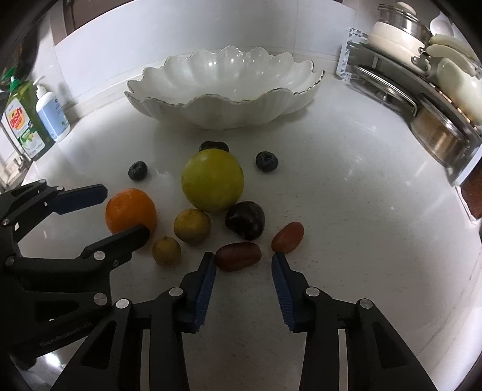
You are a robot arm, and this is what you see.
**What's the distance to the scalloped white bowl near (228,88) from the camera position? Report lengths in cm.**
27.8 cm

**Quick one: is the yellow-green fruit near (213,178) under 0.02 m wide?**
no

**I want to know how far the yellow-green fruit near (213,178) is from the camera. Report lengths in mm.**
123 mm

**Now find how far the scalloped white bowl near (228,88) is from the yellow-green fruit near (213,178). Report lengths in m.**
0.244 m

